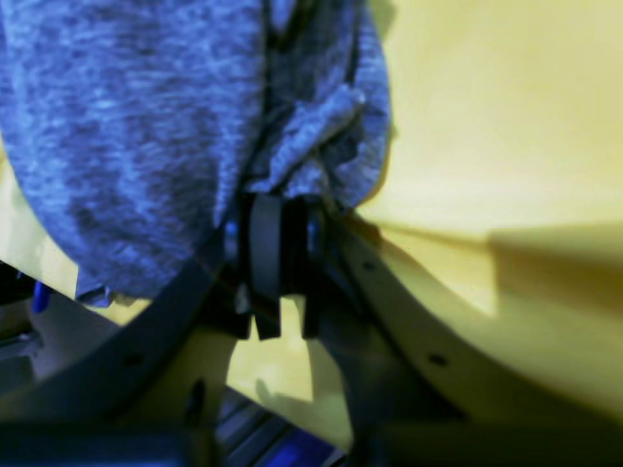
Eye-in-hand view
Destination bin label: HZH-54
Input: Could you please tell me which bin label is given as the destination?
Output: Bin HZH-54
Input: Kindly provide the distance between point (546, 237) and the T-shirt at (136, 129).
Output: approx. 11.8 cm
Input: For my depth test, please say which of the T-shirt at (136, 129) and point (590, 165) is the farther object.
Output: the T-shirt at (136, 129)
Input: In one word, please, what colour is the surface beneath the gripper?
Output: Yellow
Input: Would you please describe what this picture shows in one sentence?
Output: A dark gripper is holding a piece of heathered blue-grey cloth over a yellowish surface, with some dark and blue items blurred at the lower left.
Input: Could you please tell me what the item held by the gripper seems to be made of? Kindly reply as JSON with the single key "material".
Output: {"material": "fabric"}
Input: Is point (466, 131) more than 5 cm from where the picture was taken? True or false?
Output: true
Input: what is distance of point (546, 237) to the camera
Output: approx. 9.1 cm
